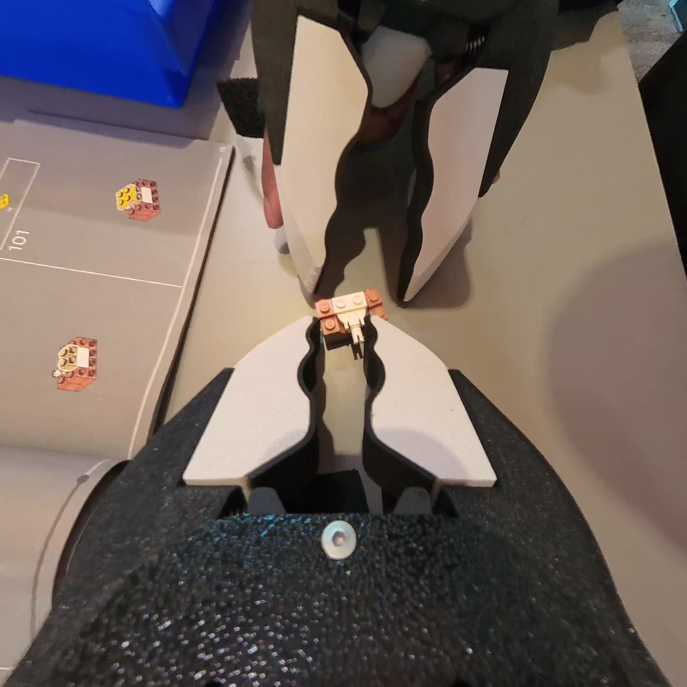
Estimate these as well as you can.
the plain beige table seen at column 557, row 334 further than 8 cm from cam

yes

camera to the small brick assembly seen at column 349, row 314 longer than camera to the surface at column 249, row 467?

yes

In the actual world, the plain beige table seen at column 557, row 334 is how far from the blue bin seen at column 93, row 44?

28.8 cm

